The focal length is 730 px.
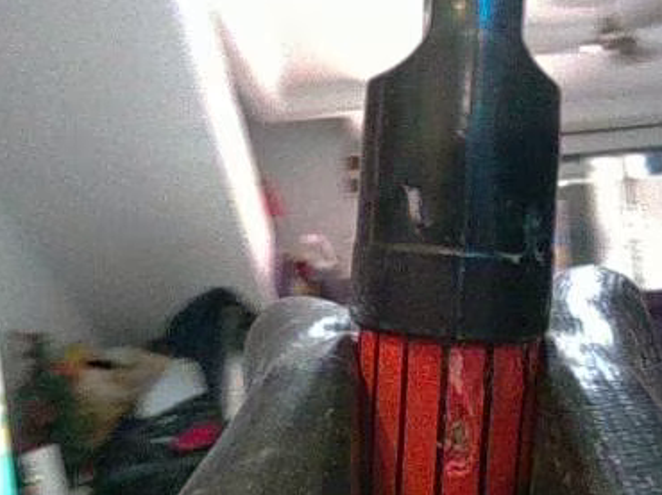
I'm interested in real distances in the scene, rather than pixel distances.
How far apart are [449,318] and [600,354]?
1.6cm

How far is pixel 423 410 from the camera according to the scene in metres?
0.074

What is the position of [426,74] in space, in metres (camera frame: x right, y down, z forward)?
(0.009, -0.017, 0.072)

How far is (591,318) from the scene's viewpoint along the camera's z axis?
7.8cm

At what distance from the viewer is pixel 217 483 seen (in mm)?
62

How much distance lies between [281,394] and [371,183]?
0.078 ft

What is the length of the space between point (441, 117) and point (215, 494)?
0.041 m

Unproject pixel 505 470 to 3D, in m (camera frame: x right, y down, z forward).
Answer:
(0.018, 0.023, 0.074)

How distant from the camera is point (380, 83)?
0.076 m

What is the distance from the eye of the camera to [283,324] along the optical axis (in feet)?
0.290

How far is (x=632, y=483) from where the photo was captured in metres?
0.057

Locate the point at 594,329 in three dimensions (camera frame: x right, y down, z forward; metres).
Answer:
(0.028, 0.009, 0.076)

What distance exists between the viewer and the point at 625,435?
61 millimetres

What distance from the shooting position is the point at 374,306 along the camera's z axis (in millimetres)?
76

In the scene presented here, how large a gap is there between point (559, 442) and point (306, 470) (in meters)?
0.024

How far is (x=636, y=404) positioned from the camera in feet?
0.212
